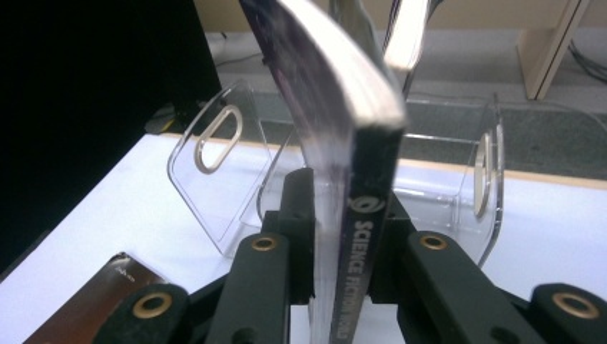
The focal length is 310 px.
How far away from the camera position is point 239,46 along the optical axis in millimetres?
2288

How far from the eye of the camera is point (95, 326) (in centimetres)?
30.7

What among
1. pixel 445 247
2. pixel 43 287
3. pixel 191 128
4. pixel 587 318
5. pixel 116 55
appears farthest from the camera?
pixel 116 55

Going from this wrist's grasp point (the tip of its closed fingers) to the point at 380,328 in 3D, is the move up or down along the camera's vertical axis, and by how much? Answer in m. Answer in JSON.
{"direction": "down", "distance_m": 0.130}

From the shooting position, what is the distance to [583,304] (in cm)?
5.4

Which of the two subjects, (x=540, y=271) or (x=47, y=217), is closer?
(x=540, y=271)

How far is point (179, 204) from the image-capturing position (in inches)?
16.31

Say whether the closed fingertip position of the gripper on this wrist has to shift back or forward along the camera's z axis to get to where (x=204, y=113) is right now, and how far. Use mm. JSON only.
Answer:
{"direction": "forward", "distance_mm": 169}

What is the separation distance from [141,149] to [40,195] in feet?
2.899

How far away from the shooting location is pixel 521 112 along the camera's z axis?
1.370 meters

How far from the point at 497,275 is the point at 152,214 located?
1.310 feet

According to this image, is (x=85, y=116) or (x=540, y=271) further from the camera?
(x=85, y=116)

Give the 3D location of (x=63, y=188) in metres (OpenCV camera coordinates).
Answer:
(-0.902, 0.059, 1.163)

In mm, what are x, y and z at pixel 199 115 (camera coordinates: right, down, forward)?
(-92, -51, 278)

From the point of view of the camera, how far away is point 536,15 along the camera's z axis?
119.1 centimetres

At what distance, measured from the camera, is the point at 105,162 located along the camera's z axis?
1.320 meters

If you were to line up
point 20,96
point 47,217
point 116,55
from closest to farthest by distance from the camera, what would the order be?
point 20,96 → point 47,217 → point 116,55

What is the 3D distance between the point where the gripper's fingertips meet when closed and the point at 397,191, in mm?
276

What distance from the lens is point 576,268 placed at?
28.1cm

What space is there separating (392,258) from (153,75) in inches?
63.95

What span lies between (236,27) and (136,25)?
519mm

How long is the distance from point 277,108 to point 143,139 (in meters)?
0.308

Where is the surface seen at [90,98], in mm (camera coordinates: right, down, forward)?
(-832, -292, 1211)

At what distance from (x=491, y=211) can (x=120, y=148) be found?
1515mm

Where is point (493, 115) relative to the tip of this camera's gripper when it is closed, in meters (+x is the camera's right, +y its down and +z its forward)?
(0.140, -0.051, 0.130)

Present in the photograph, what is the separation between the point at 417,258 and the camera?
6.6 centimetres

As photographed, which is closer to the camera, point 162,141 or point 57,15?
point 162,141
